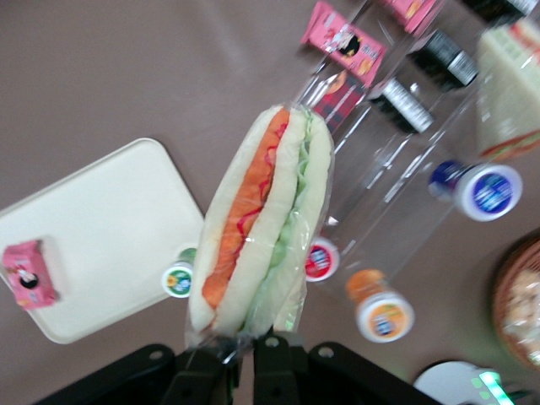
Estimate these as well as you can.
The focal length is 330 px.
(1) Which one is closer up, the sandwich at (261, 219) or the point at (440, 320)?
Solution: The sandwich at (261, 219)
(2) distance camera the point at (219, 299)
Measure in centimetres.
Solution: ~12.7 cm
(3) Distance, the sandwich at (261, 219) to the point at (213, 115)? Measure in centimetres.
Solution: ~42.2 cm
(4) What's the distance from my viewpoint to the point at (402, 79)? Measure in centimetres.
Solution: ~50.4 cm
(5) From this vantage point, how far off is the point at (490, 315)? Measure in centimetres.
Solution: ~60.9 cm
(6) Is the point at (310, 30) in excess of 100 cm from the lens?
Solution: No
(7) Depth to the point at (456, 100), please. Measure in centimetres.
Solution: ~51.4 cm
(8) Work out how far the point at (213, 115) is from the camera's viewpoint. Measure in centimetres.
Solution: ~52.5 cm
